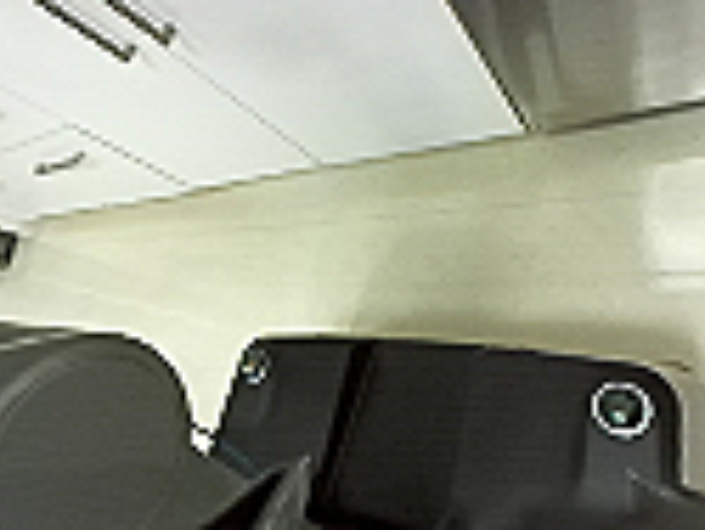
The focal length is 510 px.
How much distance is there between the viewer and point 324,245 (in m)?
1.23

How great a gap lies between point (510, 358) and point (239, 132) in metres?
0.77

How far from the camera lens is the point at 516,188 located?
96.1cm

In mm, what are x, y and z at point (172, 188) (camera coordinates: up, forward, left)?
(223, 1532, 522)

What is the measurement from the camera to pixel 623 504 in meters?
0.47

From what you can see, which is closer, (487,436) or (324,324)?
(487,436)

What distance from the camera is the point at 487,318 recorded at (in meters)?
0.91

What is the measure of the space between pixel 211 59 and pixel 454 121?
426 millimetres

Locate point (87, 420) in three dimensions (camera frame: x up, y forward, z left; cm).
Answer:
(-7.1, 24.4, 12.1)

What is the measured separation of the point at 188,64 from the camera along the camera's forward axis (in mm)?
906

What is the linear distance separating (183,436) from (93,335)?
7.2 centimetres

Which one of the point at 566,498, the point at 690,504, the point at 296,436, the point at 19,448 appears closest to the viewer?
the point at 690,504

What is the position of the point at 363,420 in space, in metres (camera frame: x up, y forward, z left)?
(-0.218, 0.716, -0.017)

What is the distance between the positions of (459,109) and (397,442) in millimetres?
547

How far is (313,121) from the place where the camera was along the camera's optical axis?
989 millimetres

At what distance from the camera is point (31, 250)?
2316 millimetres

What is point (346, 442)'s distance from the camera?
2.321 feet

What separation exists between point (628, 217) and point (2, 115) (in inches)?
54.50

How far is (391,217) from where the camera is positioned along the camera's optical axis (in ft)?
3.69

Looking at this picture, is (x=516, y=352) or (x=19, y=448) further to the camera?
(x=516, y=352)

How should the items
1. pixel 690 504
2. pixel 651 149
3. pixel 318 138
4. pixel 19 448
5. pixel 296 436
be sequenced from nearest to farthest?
pixel 690 504 → pixel 19 448 → pixel 296 436 → pixel 651 149 → pixel 318 138

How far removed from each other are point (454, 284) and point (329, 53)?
47.0cm

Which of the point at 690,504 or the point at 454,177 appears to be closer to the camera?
the point at 690,504
